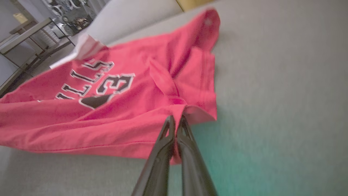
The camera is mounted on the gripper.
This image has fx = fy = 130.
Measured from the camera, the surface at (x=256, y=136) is 13.0 cm away.
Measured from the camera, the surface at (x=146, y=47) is 22.6 cm away.
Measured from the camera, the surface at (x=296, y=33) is 17.9 cm away.
